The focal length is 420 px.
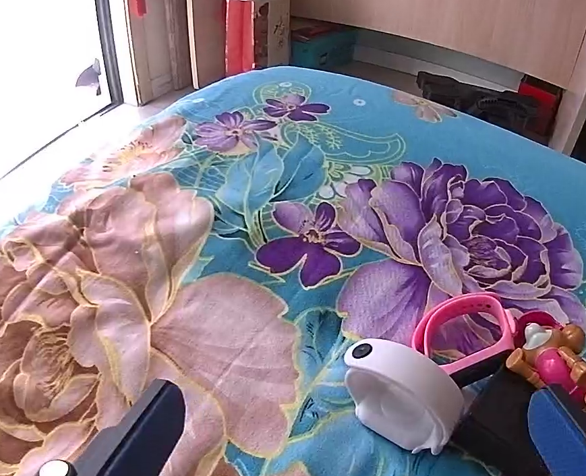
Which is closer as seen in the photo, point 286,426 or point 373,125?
point 286,426

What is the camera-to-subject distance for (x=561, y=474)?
7.4 cm

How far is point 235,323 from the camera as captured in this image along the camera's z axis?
0.230m

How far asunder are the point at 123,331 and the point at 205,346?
0.051 metres

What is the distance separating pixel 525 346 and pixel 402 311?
0.251ft

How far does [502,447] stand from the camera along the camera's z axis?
0.151 m

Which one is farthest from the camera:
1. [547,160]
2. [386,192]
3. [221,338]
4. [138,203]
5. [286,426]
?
[547,160]

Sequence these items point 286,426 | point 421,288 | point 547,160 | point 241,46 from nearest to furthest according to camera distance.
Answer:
1. point 286,426
2. point 421,288
3. point 547,160
4. point 241,46

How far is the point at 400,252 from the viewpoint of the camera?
270 millimetres

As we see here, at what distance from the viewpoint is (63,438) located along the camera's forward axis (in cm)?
17.7

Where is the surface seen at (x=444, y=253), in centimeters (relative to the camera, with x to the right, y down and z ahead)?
(10.3, 1.0, 26.9)

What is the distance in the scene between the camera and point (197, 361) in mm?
211

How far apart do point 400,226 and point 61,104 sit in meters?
1.737

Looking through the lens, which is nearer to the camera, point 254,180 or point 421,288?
point 421,288

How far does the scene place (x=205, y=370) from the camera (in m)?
0.207

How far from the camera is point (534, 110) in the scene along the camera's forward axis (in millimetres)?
1111

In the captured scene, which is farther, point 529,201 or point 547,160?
point 547,160

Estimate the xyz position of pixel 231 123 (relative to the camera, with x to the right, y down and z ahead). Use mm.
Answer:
(-61, -111, 389)

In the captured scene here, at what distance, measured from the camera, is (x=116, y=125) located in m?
1.349

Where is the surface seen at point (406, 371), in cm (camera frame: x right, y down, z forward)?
(4.6, 5.6, 16.0)

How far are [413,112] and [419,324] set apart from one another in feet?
0.908

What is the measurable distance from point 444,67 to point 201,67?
3.020 feet

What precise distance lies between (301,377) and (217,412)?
0.047m
